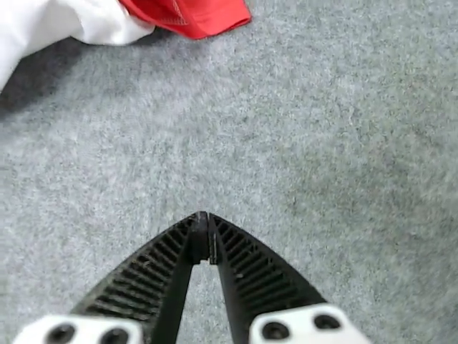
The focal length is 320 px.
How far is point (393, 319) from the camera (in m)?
0.206
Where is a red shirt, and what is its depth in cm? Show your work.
Pixel: (189, 12)
Endpoints: (140, 19), (250, 19)
Size in the image = 250 - 140 = 110 px
Physical size ≈ 7.9 cm
Distance = focal length * physical size / size in the image = 320 * 7.9 / 110 = 23.0 cm
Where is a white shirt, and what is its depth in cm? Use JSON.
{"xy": [49, 21], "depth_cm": 21.2}
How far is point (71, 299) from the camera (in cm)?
23.5
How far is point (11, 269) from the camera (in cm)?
24.3
